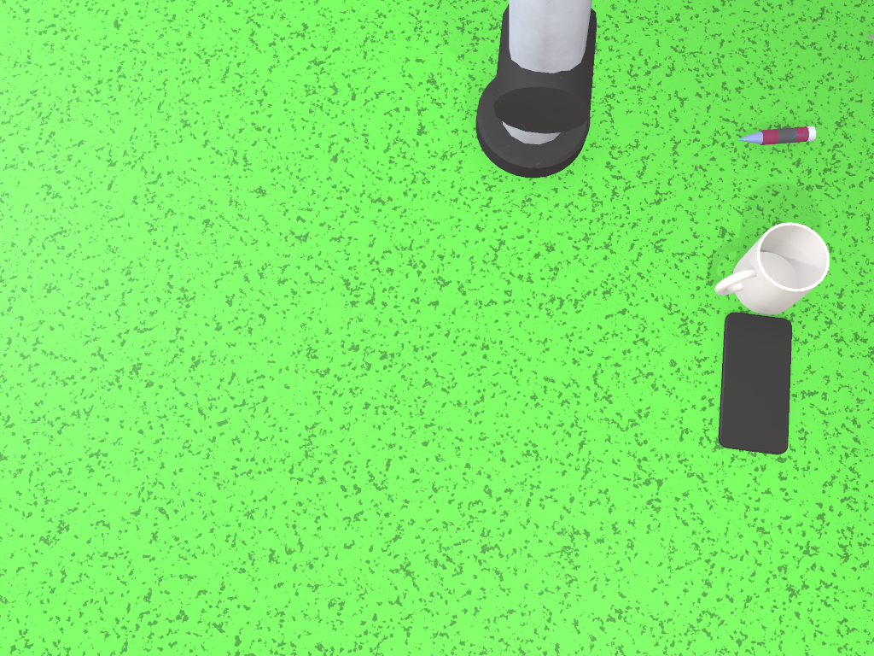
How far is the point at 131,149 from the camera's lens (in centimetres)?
117.0

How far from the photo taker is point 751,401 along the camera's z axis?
1095mm

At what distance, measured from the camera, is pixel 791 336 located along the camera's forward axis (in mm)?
1117

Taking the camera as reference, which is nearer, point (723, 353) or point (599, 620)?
point (599, 620)

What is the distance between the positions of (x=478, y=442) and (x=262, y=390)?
0.24 meters

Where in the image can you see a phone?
(755,383)

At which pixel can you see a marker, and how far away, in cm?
(782, 136), 117.1 cm

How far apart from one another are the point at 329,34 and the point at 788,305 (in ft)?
2.03

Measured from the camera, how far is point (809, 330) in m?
1.13

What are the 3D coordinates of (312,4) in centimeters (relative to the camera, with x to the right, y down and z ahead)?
(-15.0, -39.1, 122.5)

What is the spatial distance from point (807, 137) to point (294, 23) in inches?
24.42

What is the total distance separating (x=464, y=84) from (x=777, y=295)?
0.43 meters

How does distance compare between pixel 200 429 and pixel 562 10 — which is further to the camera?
pixel 200 429

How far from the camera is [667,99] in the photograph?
1.20 meters

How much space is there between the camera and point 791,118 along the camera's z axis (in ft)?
3.92

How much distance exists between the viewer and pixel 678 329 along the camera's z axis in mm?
1124

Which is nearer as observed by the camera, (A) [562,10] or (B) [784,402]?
(A) [562,10]

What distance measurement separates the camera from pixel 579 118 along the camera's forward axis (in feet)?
3.41

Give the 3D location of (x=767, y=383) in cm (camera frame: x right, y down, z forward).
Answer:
(36.0, 6.0, 110.1)
